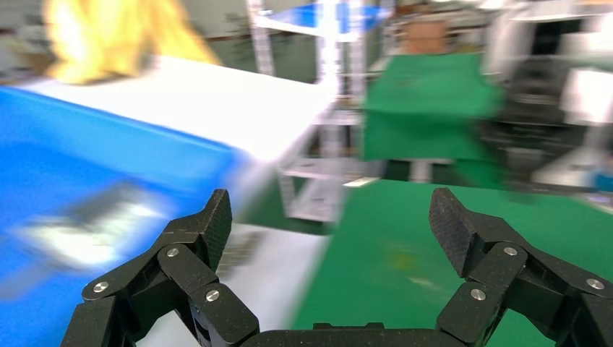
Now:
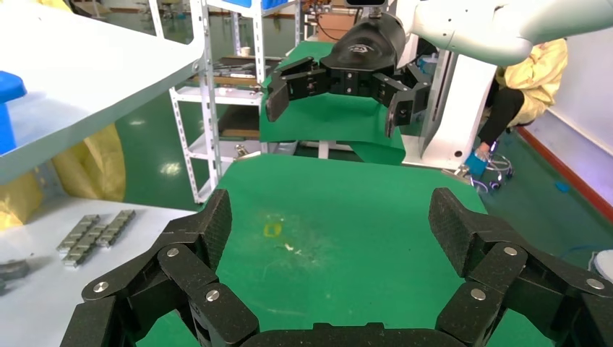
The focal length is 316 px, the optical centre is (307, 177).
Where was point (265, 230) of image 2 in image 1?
[393, 262]
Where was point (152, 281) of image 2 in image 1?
on the gripper
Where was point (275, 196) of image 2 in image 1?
[396, 225]
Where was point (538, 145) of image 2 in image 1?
out of view
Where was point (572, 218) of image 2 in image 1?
out of view
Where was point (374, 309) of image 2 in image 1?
out of view
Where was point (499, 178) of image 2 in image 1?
out of view
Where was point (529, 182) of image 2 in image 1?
out of view
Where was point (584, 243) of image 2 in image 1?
out of view
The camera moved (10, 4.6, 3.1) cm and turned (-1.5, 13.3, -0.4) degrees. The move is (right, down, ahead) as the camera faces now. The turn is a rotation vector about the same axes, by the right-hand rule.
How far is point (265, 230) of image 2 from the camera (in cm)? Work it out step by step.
Same point in image 1: (393, 262)
Lens distortion: small
Without the rotation = (393, 262) rotated by (1.5, -13.3, 0.4) degrees = (317, 251)
Parallax in x = 317 - 265 = 52 px
Pixels from centre = 317 - 307 = 10 px
Depth = (focal length · move right - pixels from centre · move ahead) / parallax = (316 · 10 - 10 · 3.1) / 52 = (3160 - 31) / 52 = 3129 / 52 = 60.2 cm
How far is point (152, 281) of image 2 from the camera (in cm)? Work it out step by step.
Same point in image 1: it moves with the camera, so can't triangulate
Depth ≈ 10.0 cm
